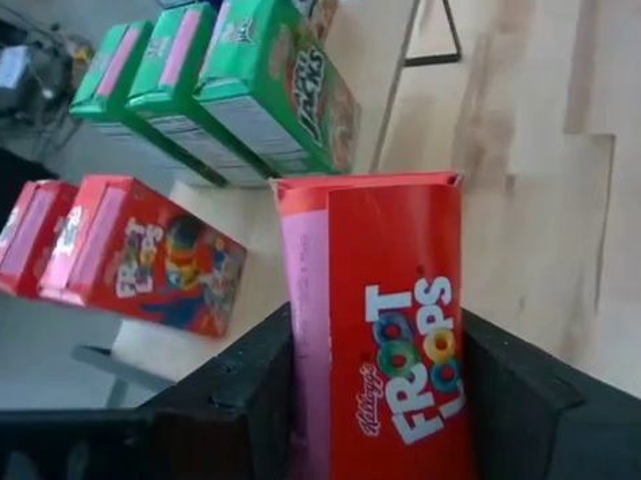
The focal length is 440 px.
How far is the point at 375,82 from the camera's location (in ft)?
1.124

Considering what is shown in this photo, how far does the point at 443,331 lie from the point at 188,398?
0.157 feet

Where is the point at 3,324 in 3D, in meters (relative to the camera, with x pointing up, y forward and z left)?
(-0.419, 2.184, 1.573)

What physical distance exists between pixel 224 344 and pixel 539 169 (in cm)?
32.4

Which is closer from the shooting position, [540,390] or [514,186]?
[540,390]

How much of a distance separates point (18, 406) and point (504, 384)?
2415 millimetres

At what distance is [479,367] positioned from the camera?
79 mm

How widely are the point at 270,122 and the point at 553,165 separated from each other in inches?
11.47

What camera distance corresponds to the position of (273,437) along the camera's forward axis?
0.238 ft

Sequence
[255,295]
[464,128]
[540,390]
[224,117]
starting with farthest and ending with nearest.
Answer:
1. [464,128]
2. [255,295]
3. [224,117]
4. [540,390]

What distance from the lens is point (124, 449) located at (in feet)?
0.118

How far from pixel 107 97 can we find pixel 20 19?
3529 millimetres

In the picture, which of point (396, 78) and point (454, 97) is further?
point (454, 97)

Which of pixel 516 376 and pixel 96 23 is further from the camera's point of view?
pixel 96 23

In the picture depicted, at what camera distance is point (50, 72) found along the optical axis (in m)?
2.776

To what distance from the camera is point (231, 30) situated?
0.787 feet

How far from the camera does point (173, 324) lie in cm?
27.7

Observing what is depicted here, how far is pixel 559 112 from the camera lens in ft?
1.367

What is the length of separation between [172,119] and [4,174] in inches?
93.73

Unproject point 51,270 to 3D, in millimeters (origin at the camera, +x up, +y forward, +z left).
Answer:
(-16, 233, 142)

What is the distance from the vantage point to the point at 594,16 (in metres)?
0.433

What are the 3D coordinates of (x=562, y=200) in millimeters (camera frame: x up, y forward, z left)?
(36, 388, -219)

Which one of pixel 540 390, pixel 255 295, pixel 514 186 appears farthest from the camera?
pixel 514 186
